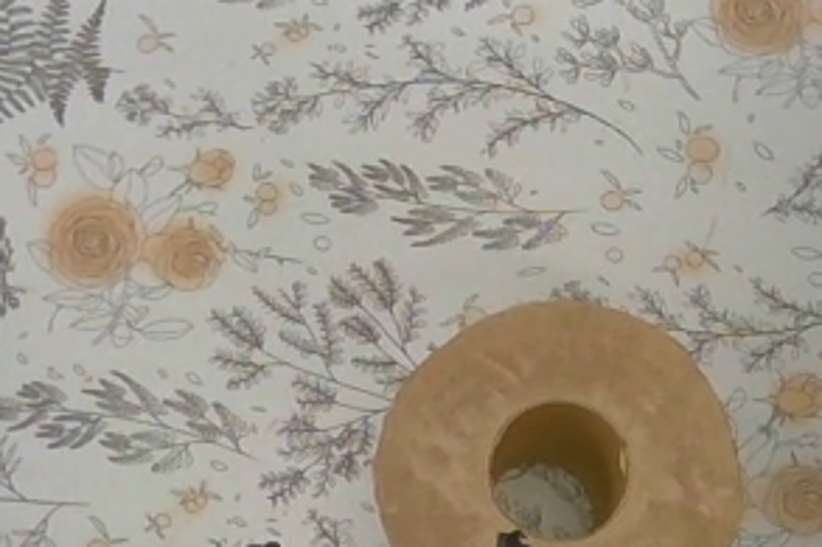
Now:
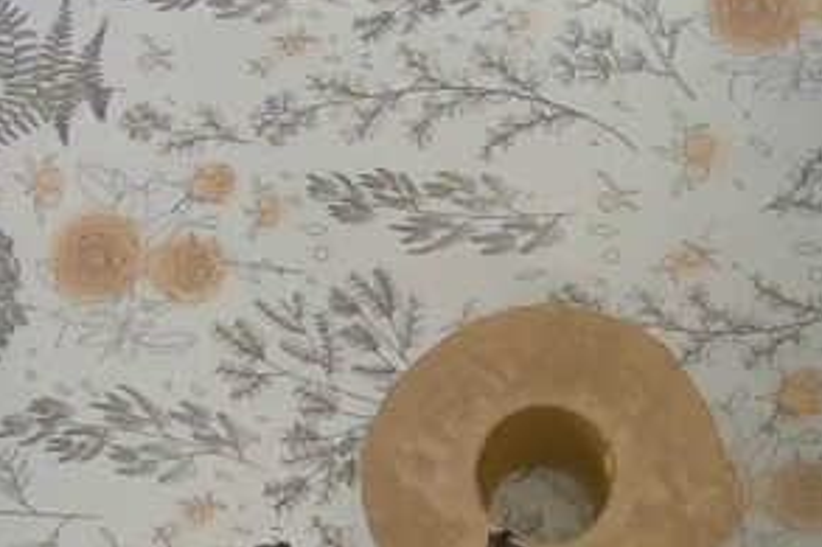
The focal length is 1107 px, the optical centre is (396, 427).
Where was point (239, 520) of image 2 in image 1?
[234, 511]
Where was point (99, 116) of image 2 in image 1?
[96, 97]
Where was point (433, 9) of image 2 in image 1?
[439, 1]
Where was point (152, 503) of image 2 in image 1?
[145, 492]
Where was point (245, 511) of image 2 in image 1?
[240, 503]
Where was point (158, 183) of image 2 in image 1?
[156, 167]
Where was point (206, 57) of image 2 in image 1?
[207, 41]
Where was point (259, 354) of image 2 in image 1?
[257, 344]
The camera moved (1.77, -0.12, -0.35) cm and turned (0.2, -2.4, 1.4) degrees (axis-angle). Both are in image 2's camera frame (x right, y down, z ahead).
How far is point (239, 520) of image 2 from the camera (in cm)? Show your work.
Match in image 1: (234, 511)
Lens distortion: small
Corrected for the turn = (234, 511) rotated by (-0.2, 2.4, -1.4) degrees = (283, 518)
Parallax in x = 283 - 239 = 44 px
Pixels from centre = 283 - 396 = -113 px
Depth = (focal length * move right - pixels from centre * move ahead) / parallax = (1107 * 1.77 - (-113) * (-0.35)) / 44 = (1959.39 - 39.55) / 44 = 1919.84 / 44 = 43.6 cm
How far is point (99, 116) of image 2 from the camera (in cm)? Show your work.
Match in image 1: (96, 97)
Lens distortion: small
Corrected for the turn = (96, 97) rotated by (-0.2, 2.4, -1.4) degrees = (138, 111)
Parallax in x = 138 - 99 = 39 px
Pixels from centre = 138 - 396 = -258 px
Depth = (focal length * move right - pixels from centre * move ahead) / parallax = (1107 * 1.77 - (-258) * (-0.35)) / 39 = (1959.39 - 90.3) / 39 = 1869.09 / 39 = 47.9 cm
